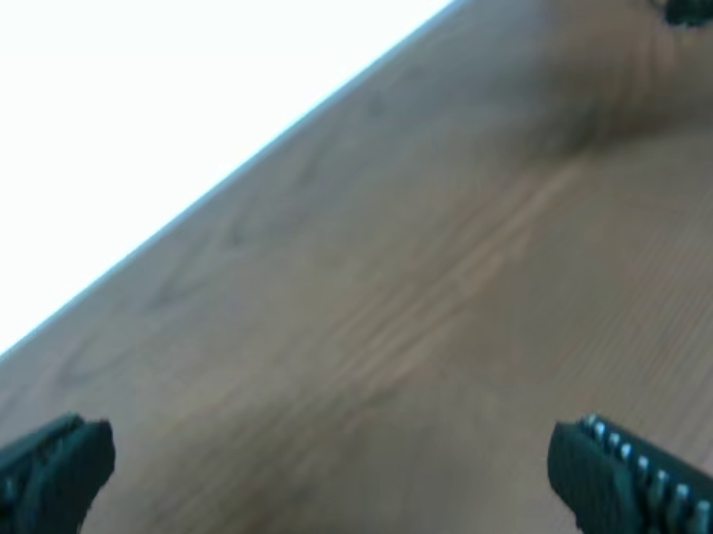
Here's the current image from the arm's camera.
Query: hey which is further back, the surface at (417, 275) or the surface at (212, 180)
A. the surface at (212, 180) B. the surface at (417, 275)
Result: A
Query: hey which is further back, the surface at (512, 267) or the surface at (74, 319)
A. the surface at (74, 319) B. the surface at (512, 267)
Result: A
Query: hey which is further back, the surface at (124, 328) or the surface at (339, 75)
A. the surface at (124, 328) B. the surface at (339, 75)
Result: B
Query: So how far away from us is the surface at (351, 58) in this picture?
A. 67.4 cm B. 43.3 cm
Result: A
Query: How far does the surface at (124, 328) sit from the surface at (512, 267)?
A. 71.4 cm B. 50.3 cm C. 35.4 cm D. 24.9 cm
Result: C
